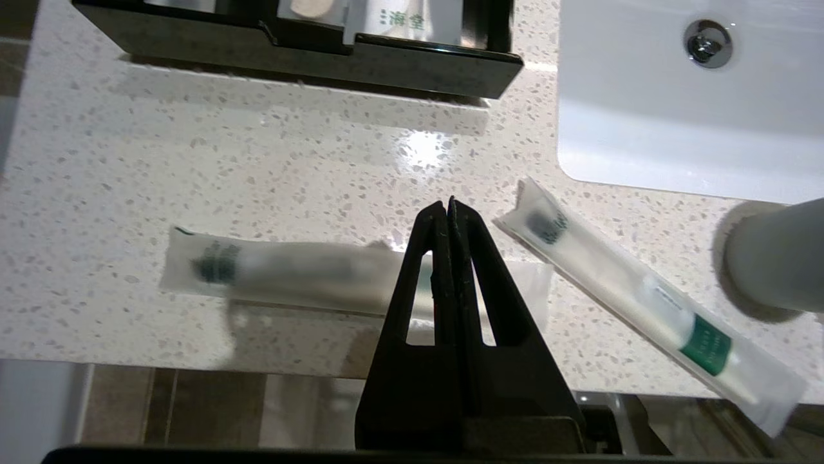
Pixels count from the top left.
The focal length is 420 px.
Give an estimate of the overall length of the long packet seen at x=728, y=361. close to 214 mm
